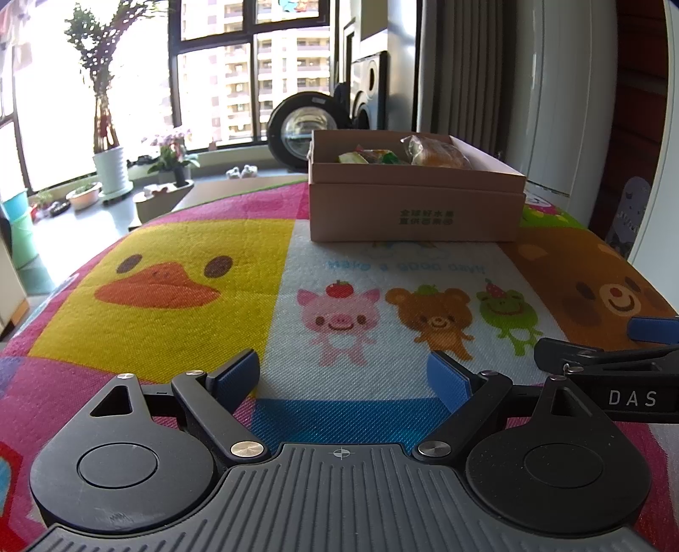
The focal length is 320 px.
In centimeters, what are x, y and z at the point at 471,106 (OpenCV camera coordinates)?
(40.3, -53.6, 81.1)

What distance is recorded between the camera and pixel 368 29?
4.481 ft

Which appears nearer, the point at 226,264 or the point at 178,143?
the point at 226,264

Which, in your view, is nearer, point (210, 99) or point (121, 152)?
point (121, 152)

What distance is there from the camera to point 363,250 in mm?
258

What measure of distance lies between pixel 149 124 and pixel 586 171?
294.9 centimetres

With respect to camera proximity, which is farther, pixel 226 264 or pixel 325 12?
pixel 325 12

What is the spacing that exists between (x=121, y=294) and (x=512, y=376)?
27.0 centimetres

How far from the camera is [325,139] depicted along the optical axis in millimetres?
382

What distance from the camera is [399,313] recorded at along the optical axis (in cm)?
19.6

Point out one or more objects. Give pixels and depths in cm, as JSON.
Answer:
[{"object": "cardboard box", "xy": [416, 204], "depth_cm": 25.2}, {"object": "potted plant", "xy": [108, 166], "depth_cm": 184.6}, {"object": "desk", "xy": [170, 255], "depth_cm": 24.4}, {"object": "wrapped bread roll", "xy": [439, 155], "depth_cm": 33.0}]

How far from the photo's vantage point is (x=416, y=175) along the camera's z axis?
0.24m

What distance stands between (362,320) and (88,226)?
2.31 m

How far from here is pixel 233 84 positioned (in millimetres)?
2136

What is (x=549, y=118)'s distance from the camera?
25.17 inches

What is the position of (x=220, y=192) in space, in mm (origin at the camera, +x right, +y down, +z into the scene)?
(-166, -122, 406)

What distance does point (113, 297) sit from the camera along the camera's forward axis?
0.20 meters

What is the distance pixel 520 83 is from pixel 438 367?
99.8cm
